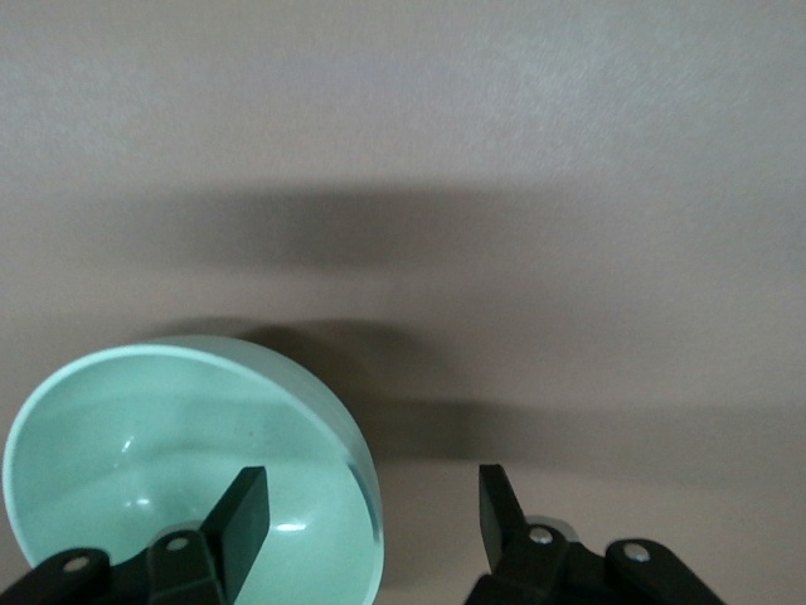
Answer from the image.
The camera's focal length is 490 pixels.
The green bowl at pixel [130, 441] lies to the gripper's left.
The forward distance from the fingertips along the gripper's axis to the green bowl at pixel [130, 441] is 1.7 inches.
